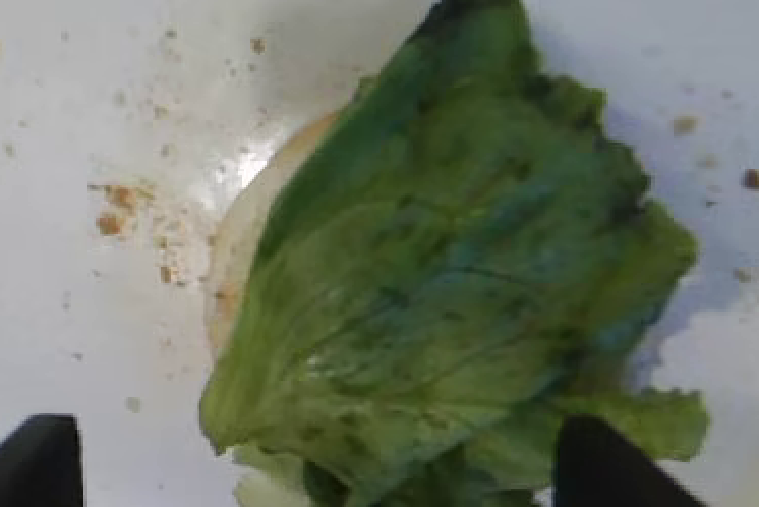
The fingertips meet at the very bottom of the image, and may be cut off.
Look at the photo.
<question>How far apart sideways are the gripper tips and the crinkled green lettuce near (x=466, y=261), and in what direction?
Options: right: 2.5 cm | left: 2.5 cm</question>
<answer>right: 2.5 cm</answer>
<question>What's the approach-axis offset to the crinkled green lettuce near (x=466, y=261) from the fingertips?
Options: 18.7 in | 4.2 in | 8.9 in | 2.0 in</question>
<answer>2.0 in</answer>
